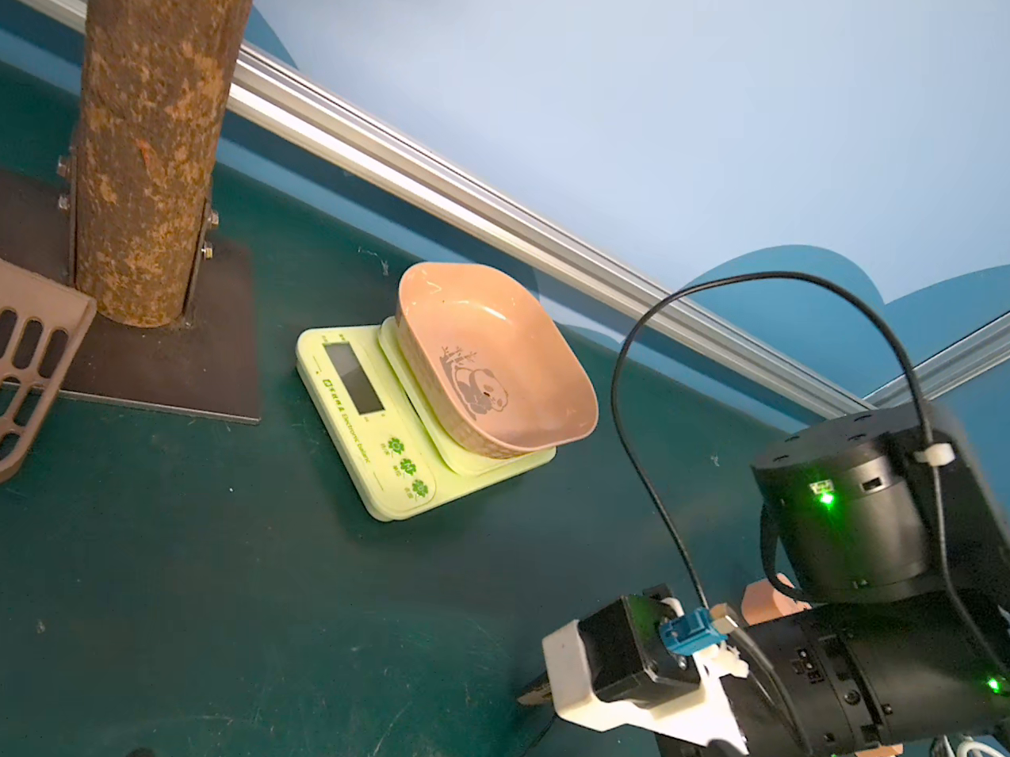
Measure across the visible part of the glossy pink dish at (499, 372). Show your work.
Physical size ≈ 13.5 cm
Opposite edges: (434, 263), (542, 448)
Size in the image = √((542 - 434)² + (448 - 263)²) = 214 px
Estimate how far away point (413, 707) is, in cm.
27.1
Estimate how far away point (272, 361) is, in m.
0.33
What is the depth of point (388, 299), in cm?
42.1
